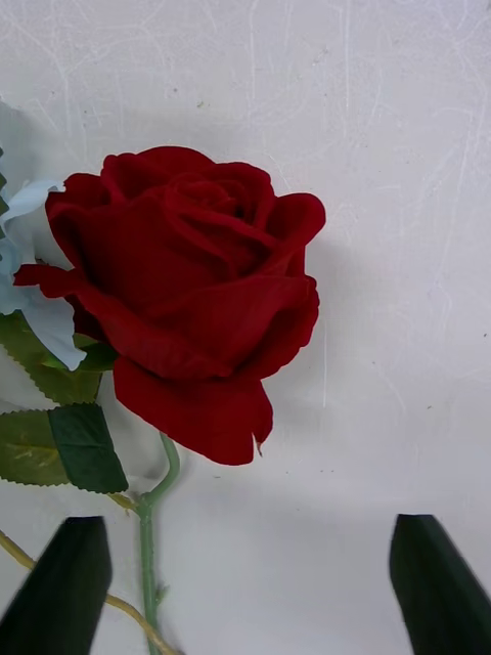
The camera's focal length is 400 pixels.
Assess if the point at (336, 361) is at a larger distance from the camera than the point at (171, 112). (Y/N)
Y
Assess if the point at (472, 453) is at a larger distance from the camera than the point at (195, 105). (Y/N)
Y
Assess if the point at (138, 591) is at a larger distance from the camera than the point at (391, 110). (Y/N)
Y
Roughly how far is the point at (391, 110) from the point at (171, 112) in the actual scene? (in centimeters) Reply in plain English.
I get 7.8cm.
